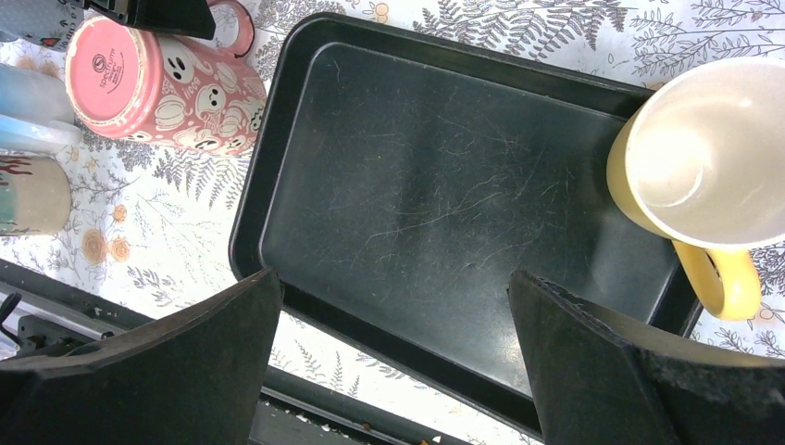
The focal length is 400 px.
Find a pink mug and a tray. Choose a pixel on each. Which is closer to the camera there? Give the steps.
Pink mug: pixel (162, 90), depth ~ 26.1 cm
Tray: pixel (426, 187), depth ~ 31.7 cm
Comparison: 26.1 < 31.7
Closer: pink mug
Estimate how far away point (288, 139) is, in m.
0.353
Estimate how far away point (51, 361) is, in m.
0.067
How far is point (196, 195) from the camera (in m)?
0.393
